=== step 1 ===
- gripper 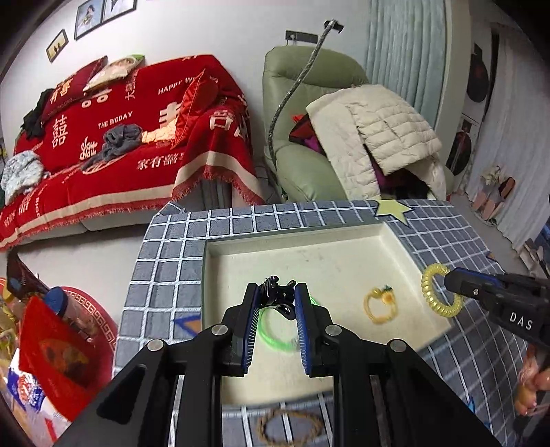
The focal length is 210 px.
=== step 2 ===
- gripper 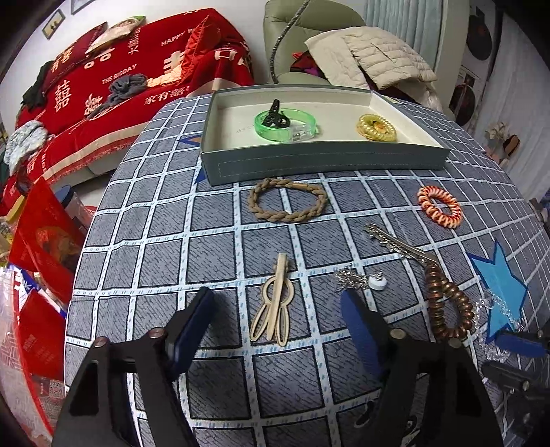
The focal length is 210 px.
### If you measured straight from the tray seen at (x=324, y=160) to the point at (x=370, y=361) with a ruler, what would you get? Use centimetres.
around 16.4 cm

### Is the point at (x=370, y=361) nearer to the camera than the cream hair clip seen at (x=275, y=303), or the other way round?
the point at (x=370, y=361)

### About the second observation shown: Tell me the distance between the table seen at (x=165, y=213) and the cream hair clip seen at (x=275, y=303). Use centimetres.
around 11.7 cm

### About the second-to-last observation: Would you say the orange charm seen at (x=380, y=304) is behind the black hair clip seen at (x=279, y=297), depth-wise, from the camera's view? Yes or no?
yes

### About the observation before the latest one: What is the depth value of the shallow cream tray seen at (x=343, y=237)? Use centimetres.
around 32.7 cm

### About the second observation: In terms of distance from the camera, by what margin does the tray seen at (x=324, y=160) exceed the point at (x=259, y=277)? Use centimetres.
around 4.9 cm

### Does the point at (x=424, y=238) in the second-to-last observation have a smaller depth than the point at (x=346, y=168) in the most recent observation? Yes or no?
no

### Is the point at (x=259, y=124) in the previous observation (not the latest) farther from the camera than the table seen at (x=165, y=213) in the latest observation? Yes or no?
yes

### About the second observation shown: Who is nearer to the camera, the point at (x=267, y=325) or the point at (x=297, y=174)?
the point at (x=267, y=325)

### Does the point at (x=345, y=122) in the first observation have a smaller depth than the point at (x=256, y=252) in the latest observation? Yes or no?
no

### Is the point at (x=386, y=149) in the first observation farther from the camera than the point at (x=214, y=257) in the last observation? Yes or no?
yes

